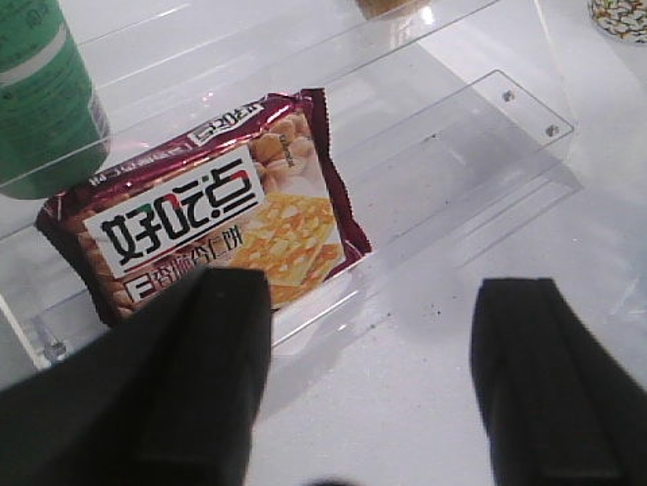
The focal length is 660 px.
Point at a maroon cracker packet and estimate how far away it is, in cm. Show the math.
Location: (247, 193)
Opposite edges: (88, 288), (336, 170)
Size in pixels = √((336 − 88)² + (288 − 170)²) = 275 px
True size ≈ 13.5 cm
Depth = focal length × true size / size in pixels = 660 × 13.5 / 275 = 32.4 cm
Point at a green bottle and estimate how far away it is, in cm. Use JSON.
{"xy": [24, 114], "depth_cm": 28.8}
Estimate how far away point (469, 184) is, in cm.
46.5
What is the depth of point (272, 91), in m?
0.35
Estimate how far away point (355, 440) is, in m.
0.35
